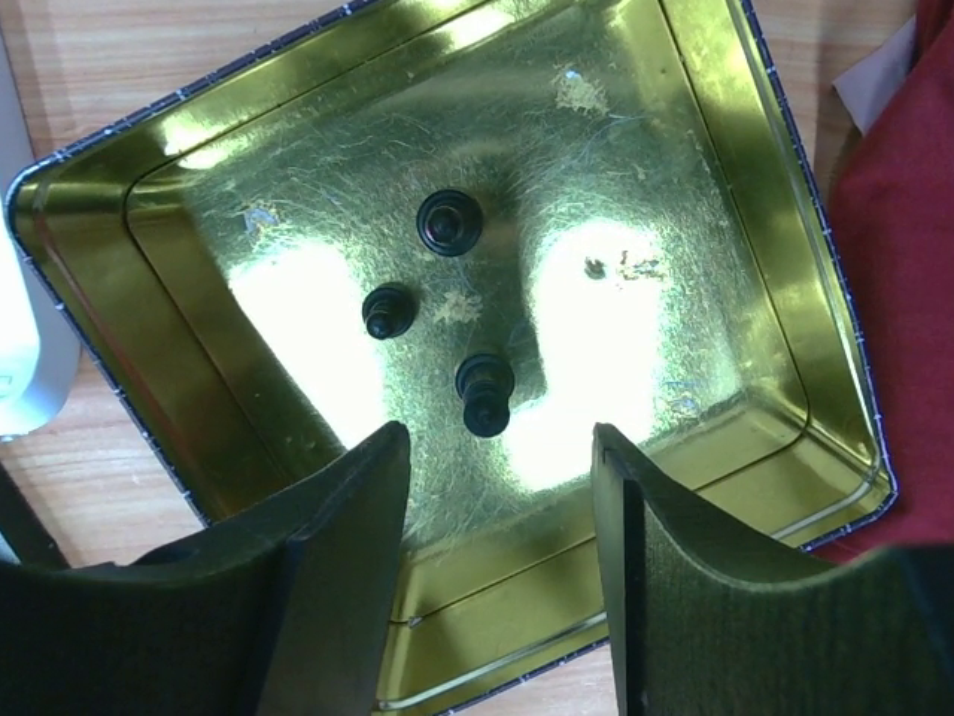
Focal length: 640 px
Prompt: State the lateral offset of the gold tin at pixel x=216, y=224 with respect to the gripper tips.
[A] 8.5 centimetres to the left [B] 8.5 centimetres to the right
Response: A

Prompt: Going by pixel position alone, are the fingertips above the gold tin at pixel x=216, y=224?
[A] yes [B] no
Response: B

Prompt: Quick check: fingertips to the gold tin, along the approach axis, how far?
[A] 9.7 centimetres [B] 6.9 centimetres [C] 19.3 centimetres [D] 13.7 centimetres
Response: B

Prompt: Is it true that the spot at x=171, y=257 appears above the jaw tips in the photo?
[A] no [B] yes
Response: B

